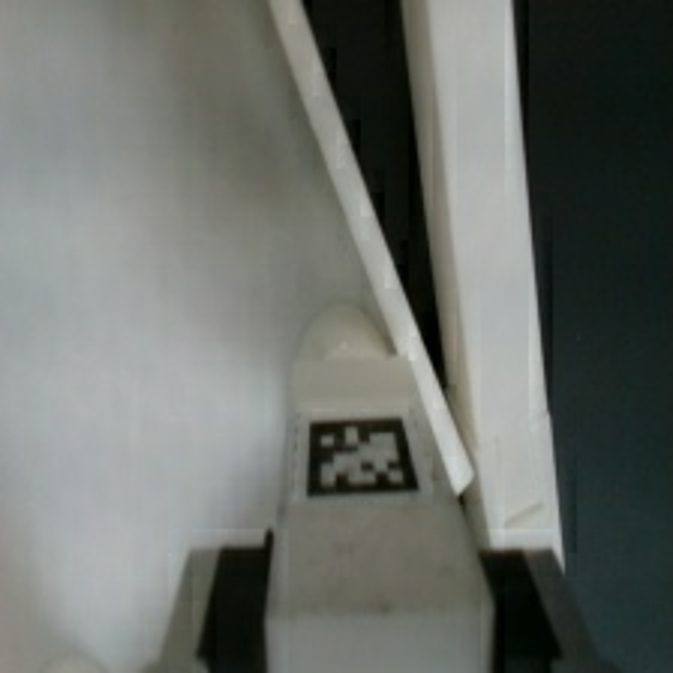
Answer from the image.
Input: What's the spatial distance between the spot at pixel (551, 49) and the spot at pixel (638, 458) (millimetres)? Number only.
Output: 87
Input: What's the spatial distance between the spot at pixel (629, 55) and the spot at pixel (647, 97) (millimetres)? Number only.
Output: 10
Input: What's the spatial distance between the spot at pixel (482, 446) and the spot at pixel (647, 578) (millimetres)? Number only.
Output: 91
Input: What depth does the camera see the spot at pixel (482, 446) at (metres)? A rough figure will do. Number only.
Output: 0.13
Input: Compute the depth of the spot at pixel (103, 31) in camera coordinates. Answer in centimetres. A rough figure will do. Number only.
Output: 13
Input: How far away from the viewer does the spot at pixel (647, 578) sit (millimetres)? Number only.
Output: 175
